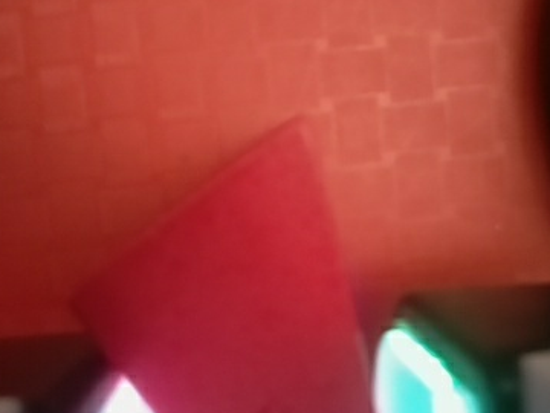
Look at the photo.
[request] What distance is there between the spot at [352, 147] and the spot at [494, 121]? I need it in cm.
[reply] Approximately 2.1 cm.
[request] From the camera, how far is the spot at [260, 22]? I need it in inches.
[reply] Approximately 2.7 in.
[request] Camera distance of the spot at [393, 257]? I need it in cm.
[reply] Approximately 7.3 cm.
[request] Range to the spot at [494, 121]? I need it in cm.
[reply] Approximately 7.2 cm.
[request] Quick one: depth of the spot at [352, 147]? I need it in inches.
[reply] Approximately 2.8 in.
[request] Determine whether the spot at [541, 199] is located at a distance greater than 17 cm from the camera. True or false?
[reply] False.
